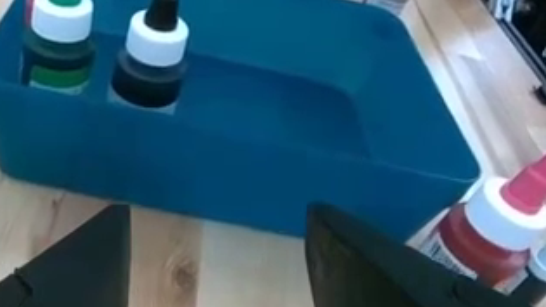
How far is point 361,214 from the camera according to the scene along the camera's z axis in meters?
0.306

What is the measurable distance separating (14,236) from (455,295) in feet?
0.767

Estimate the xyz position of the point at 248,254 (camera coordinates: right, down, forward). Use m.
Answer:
(-0.014, 0.053, 0.301)

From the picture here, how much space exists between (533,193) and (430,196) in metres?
0.067

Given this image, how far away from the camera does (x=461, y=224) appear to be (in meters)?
0.247

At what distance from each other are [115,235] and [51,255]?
0.012 metres

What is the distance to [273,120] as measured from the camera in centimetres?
39.8

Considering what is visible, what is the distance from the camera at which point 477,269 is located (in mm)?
246

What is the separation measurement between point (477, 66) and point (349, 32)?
19.7cm

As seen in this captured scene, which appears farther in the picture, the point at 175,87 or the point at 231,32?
the point at 231,32

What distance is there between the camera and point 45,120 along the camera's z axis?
0.248m

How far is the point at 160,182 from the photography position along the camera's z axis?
0.284 meters

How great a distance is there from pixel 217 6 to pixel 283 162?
181 millimetres

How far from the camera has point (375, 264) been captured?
8.1 cm

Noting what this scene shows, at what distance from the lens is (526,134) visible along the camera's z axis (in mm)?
502

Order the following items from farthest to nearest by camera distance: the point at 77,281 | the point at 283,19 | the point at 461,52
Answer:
the point at 461,52 → the point at 283,19 → the point at 77,281

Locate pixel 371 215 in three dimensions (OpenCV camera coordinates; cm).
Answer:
(4.9, 3.2, 30.7)

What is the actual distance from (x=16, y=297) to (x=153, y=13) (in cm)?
19.5

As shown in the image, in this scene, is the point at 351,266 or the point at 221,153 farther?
the point at 221,153

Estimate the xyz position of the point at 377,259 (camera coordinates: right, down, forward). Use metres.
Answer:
(0.014, 0.015, 0.083)

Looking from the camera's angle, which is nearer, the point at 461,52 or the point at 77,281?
the point at 77,281

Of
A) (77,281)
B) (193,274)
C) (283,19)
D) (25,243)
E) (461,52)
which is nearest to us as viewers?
(77,281)

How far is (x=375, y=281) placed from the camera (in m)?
0.080
